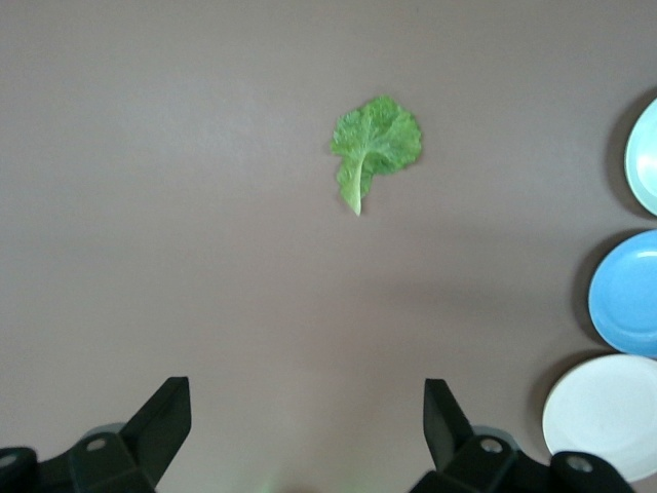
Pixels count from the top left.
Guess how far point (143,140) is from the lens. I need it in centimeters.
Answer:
That's 61.6 centimeters.
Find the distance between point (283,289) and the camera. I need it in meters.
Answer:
About 0.649 meters from the camera.
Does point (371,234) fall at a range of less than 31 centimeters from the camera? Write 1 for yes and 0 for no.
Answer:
0
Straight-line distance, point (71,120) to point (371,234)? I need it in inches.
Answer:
Approximately 19.7 inches.
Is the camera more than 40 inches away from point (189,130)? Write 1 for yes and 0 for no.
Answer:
0
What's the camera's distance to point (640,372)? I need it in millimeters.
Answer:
The depth is 628 millimeters.
